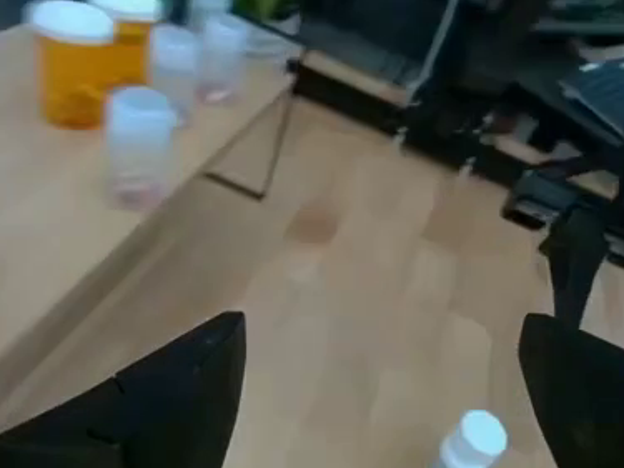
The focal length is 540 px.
Could you tell me the width of the small bottle at (138,125)?
[A] 0.7 centimeters
[B] 3.3 centimeters
[C] 1.5 centimeters
[D] 7.1 centimeters
=> B
how far apart the small bottle at (138,125) and the round white cap at (128,2)
[A] 2.4 centimeters
[B] 5.3 centimeters
[C] 11.6 centimeters
=> C
real length of the small bottle at (138,125)?
[A] 6.9 centimeters
[B] 12.5 centimeters
=> A
What depth does the camera see the round white cap at (128,2) at?
[A] 19.8 centimeters
[B] 34.6 centimeters
=> B
